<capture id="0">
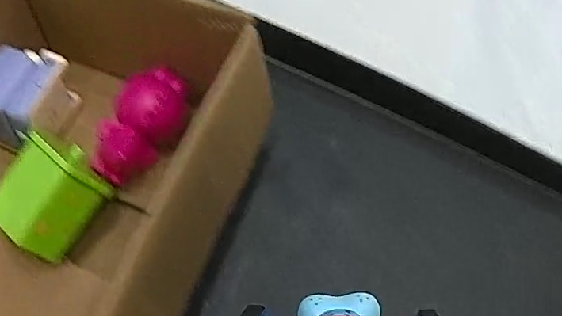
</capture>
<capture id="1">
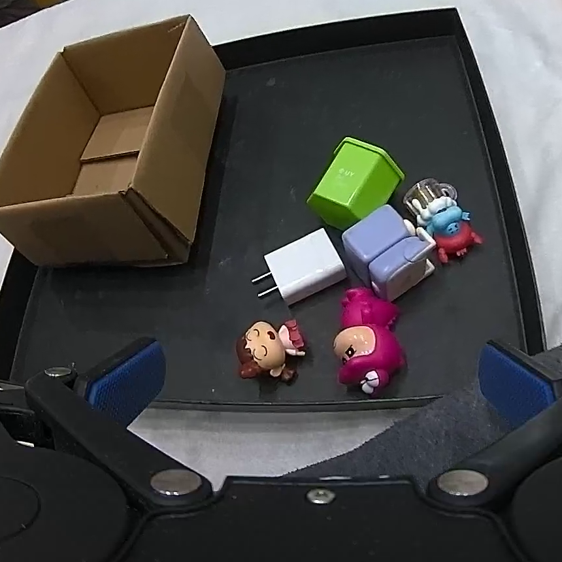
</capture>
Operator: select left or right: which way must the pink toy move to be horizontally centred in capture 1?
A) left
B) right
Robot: A)
